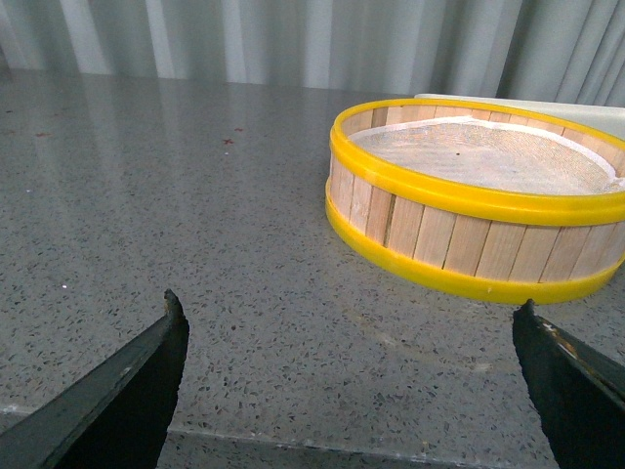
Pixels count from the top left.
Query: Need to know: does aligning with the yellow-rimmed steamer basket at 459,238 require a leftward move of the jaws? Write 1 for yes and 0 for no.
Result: 0
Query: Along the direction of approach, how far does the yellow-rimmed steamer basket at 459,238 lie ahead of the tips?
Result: 10.7 centimeters or so.
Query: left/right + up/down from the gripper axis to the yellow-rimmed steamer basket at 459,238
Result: Go 7.2 centimeters to the right and 3.7 centimeters down.
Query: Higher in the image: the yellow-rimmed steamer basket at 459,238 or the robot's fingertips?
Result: The yellow-rimmed steamer basket at 459,238 is higher in the image.
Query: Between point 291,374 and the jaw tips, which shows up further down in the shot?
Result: Point 291,374 is further down in the shot.
